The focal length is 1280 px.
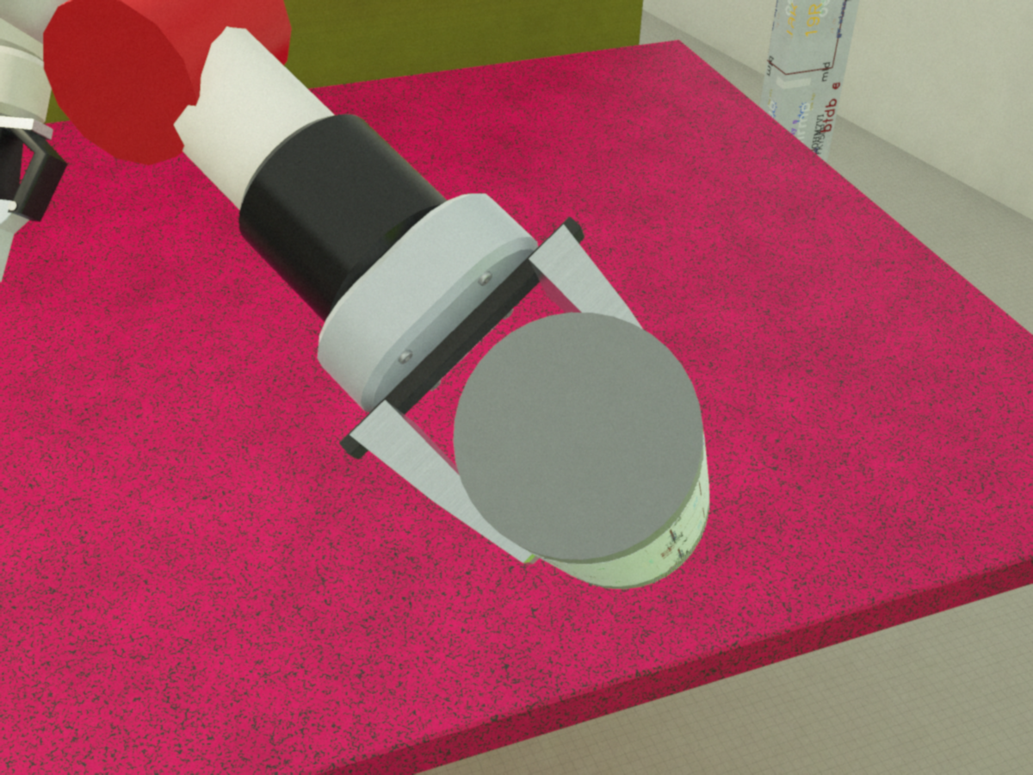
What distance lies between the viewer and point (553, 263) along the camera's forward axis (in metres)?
0.390

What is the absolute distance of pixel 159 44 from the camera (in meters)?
0.409

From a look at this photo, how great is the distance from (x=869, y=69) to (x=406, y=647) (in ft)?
9.231

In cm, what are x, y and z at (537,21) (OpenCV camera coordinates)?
(2.5, -42.9, 151.0)

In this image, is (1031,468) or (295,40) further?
(295,40)

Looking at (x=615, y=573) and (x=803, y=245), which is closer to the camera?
(x=615, y=573)

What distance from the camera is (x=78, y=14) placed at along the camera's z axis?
16.29 inches

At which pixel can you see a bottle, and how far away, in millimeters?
[586,449], 302 millimeters

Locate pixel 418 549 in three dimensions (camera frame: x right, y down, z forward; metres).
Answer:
(-0.061, 0.102, 0.805)

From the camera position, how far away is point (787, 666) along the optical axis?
1.887m

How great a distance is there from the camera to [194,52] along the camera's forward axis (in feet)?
1.359

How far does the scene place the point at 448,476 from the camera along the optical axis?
38.6 cm

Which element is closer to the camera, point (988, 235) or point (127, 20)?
point (127, 20)

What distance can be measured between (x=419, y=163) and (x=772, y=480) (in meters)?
0.509

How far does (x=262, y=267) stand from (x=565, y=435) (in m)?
0.791

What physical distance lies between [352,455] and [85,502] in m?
0.486

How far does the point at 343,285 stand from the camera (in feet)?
1.295

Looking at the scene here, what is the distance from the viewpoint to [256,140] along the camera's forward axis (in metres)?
0.411
